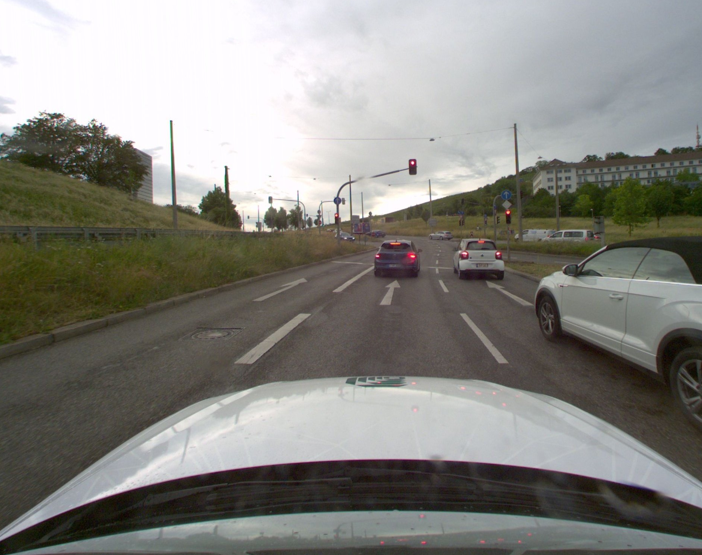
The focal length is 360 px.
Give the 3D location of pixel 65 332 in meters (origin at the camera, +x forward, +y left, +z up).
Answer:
(6.12, 4.49, -0.83)

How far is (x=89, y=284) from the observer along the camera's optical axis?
8.14m

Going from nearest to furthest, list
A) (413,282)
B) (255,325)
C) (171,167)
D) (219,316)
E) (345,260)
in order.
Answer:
(255,325)
(219,316)
(413,282)
(345,260)
(171,167)

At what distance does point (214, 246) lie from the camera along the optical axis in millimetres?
13722

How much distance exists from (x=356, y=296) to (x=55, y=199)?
2989 centimetres

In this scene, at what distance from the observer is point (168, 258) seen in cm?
1087

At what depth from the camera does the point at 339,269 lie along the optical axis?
17411 mm

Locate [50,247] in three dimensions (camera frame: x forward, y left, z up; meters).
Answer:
(9.14, 7.19, 0.74)

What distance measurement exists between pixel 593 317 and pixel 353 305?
5159mm

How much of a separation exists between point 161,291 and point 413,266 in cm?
859

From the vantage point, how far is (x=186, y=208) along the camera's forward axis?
3066 inches

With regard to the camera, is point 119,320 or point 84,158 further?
point 84,158

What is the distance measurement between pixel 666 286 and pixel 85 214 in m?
36.3

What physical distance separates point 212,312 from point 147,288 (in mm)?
2151

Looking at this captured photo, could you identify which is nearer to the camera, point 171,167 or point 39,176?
point 171,167

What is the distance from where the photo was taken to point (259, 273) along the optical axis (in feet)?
46.3

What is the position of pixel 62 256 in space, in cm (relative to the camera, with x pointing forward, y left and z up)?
(871, 657, 51)

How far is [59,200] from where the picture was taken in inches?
1123

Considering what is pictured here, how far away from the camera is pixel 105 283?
312 inches

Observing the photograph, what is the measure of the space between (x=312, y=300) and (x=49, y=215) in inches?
1022

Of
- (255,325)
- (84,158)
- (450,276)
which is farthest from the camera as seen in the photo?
(84,158)

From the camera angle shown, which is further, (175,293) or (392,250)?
(392,250)

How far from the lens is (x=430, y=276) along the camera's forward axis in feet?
48.6
